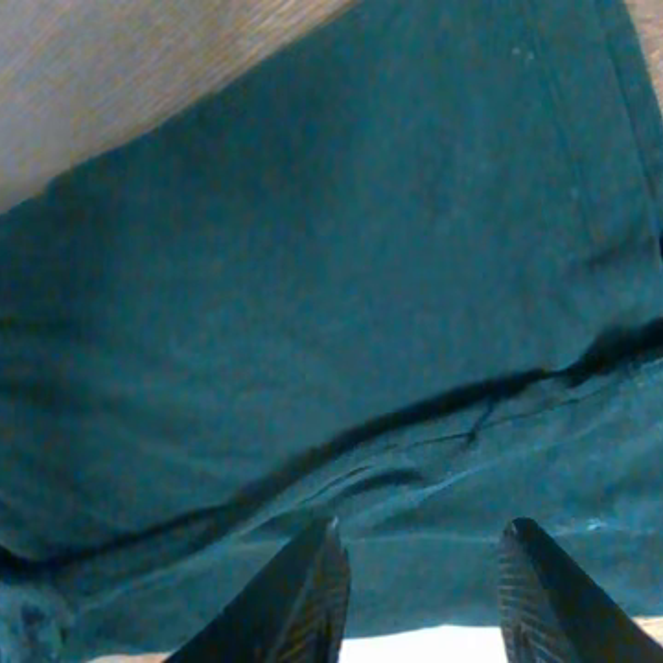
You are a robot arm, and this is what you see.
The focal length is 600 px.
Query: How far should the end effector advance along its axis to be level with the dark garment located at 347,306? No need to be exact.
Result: 18 cm
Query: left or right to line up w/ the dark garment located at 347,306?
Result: Left
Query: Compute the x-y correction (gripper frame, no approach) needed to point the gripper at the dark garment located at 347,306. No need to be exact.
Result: 3 cm to the left / 3 cm down
